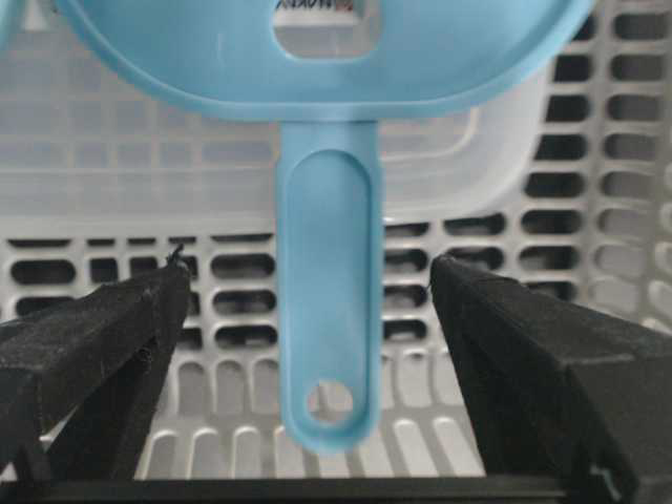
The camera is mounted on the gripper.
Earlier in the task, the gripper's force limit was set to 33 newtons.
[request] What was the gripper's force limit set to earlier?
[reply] 33 newtons
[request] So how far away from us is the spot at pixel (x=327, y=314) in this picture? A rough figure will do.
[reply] 17 cm
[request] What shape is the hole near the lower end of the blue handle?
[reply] The hole is round.
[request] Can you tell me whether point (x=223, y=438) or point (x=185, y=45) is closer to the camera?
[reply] Point (x=185, y=45)
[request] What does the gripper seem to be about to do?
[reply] Grasp the handle of a blue item
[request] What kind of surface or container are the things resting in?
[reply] A grey slotted plastic basket or crate
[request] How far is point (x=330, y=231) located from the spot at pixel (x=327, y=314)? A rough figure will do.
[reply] 2 cm
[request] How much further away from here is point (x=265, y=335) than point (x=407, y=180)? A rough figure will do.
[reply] 10 cm
